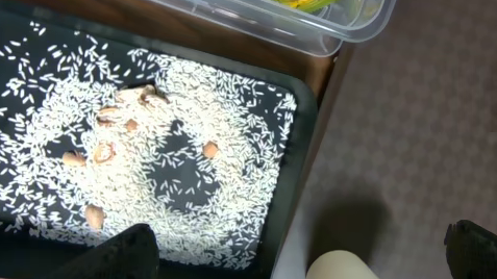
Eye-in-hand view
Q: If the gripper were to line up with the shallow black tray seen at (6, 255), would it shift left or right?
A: left
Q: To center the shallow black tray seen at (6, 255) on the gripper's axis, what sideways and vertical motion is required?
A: left 221mm and down 132mm
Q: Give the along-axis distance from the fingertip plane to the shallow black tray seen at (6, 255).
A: roughly 112mm
